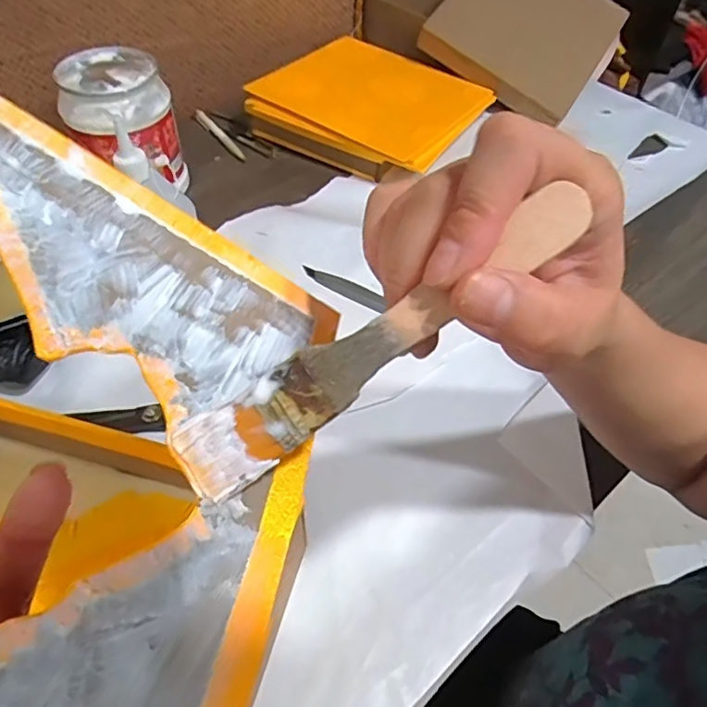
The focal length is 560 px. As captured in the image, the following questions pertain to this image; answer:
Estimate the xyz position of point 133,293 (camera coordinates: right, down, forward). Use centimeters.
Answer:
(-7.1, -1.9, 18.0)

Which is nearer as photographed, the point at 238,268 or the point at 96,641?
the point at 96,641

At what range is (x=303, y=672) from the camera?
35.0 centimetres

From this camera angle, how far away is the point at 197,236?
0.21 meters

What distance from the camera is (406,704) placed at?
34.4 cm

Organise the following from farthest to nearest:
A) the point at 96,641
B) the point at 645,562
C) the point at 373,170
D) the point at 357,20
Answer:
the point at 645,562, the point at 357,20, the point at 373,170, the point at 96,641

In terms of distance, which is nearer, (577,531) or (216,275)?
(216,275)

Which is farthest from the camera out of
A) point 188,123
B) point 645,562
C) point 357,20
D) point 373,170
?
point 645,562

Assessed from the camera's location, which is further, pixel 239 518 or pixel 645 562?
pixel 645 562

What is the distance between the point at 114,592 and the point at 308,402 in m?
0.07

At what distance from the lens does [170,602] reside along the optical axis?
151 mm

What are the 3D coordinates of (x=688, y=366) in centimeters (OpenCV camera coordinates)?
(18.2, 0.7, 30.5)

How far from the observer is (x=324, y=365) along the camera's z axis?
6.59 inches

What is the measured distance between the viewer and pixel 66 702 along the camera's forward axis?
0.13 m

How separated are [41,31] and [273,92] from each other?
27.3 cm

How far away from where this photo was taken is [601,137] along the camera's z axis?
779mm

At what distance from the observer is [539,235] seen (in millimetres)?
162

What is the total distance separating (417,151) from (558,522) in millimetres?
433

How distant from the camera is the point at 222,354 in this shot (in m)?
0.19

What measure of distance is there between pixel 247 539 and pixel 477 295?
10.0 centimetres

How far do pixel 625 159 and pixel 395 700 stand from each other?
2.378 feet

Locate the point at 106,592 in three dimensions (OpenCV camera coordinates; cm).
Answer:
(-6.3, 6.1, 14.2)

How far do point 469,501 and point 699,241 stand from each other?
1.422ft
